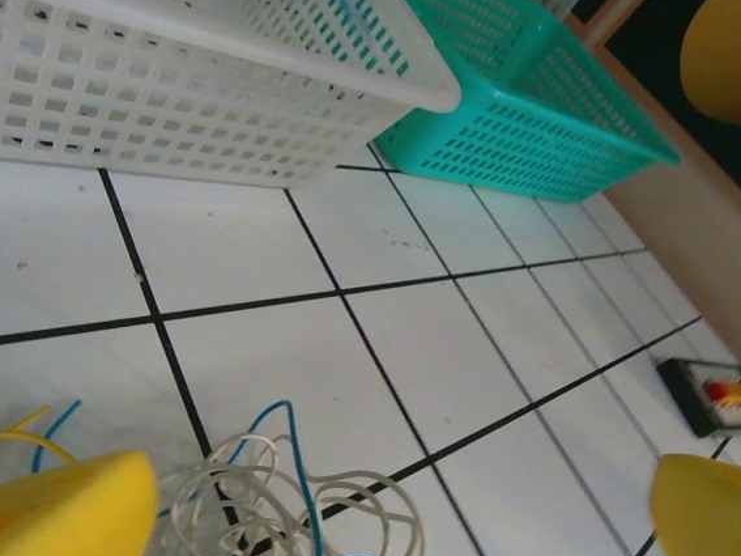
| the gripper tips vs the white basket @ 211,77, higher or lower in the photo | lower |
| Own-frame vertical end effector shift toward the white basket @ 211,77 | up |
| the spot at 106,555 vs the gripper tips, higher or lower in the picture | lower |
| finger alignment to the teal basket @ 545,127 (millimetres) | right by 110, up by 10 |
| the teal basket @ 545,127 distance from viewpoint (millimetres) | 385 |
